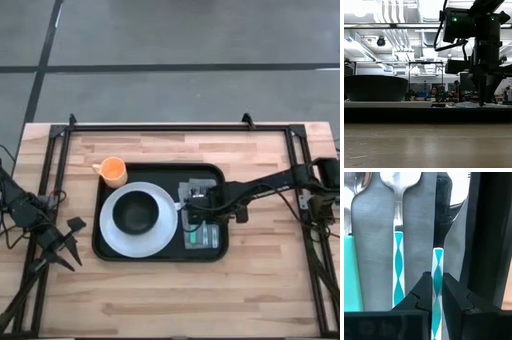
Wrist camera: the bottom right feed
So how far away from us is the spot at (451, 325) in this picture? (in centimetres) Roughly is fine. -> 8 cm, roughly.
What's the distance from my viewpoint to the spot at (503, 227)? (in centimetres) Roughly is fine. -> Maybe 10 cm.
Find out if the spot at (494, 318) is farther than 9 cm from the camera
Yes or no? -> No
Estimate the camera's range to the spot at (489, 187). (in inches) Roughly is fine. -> Maybe 4 in.
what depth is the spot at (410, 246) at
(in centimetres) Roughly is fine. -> I'd estimate 10 cm.
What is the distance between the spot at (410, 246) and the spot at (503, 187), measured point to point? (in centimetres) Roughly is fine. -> I'd say 7 cm.
